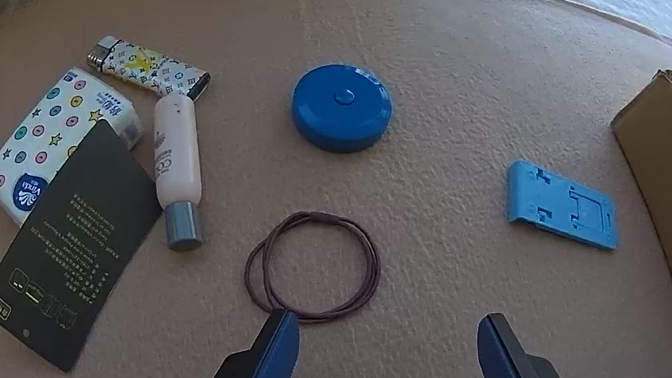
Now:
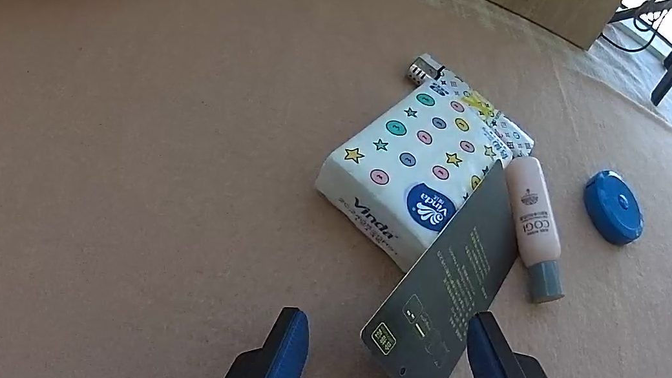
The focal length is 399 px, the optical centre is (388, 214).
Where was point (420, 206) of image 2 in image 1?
[21, 193]
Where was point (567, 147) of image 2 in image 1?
[282, 59]
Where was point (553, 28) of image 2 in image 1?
out of view
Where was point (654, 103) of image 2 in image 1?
out of view
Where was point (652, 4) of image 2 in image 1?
out of view
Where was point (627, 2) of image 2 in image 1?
out of view
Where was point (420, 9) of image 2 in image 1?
out of view
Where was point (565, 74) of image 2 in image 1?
out of view
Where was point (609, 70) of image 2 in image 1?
out of view
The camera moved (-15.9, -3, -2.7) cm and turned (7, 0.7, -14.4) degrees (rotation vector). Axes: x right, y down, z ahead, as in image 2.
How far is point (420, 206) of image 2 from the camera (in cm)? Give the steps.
In image 1: (21, 193)
Lens distortion: too large to triangulate
Depth by eye: about 13.9 cm
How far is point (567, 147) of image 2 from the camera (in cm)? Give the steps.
In image 1: (282, 59)
Lens distortion: too large to triangulate
Depth by eye: about 24.1 cm
